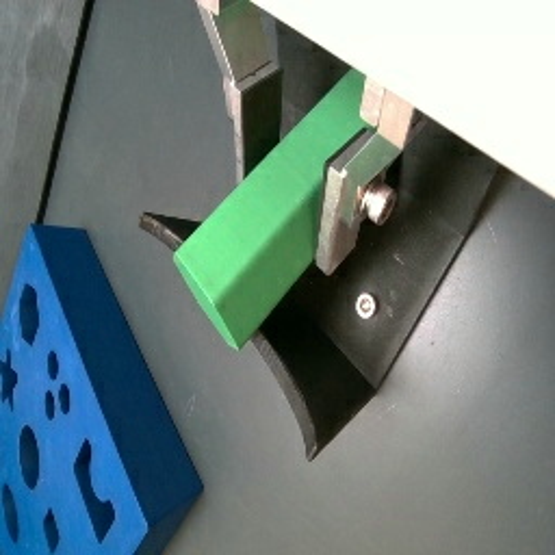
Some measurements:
Say which is nearer to the lens: the fixture at (326, 380) or the hexagon at (265, 228). -> The hexagon.
distance from camera to the board at (76, 436)? -> Approximately 257 millimetres.
Tell me the distance from the viewpoint to point (308, 399). -> Approximately 136 millimetres.
What's the camera depth reading for point (519, 198)? -> Approximately 147 millimetres.
